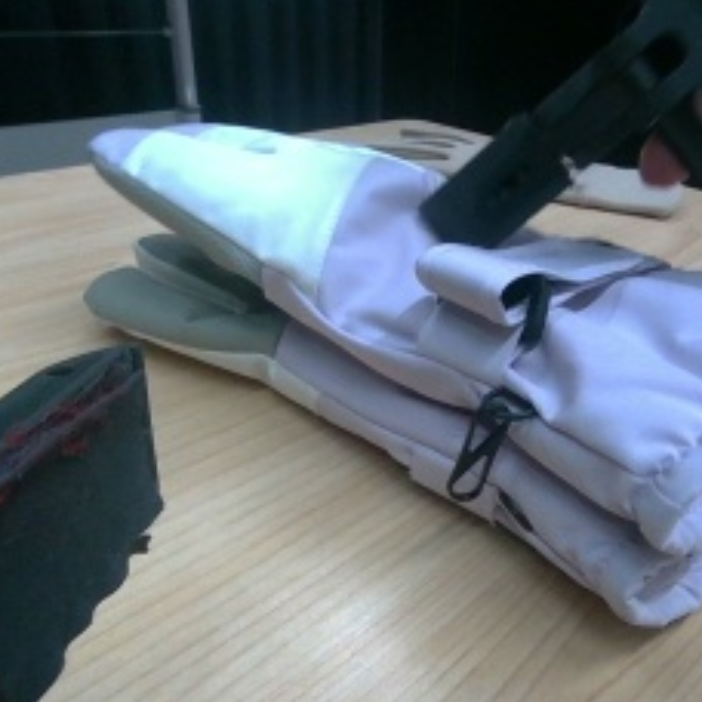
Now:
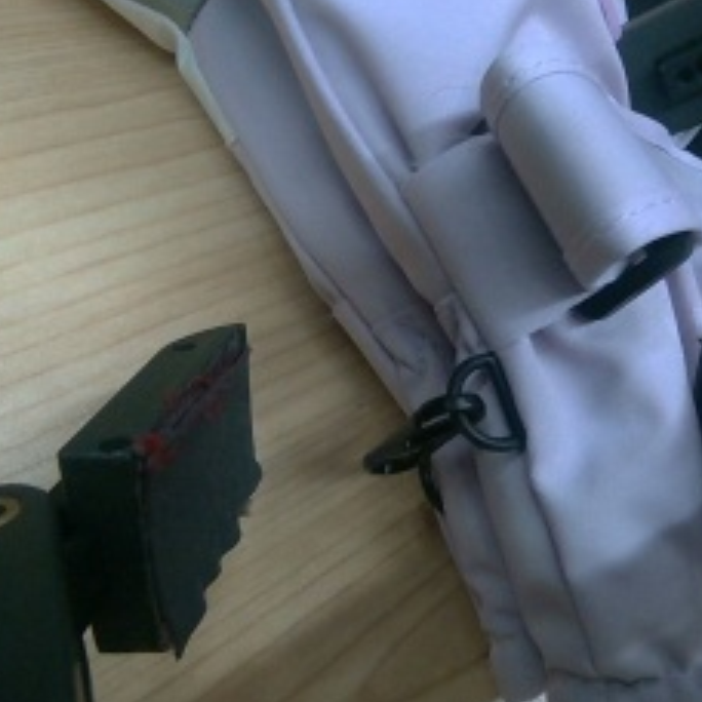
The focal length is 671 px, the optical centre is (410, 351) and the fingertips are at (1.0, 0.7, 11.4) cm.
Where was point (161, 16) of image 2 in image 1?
[254, 355]
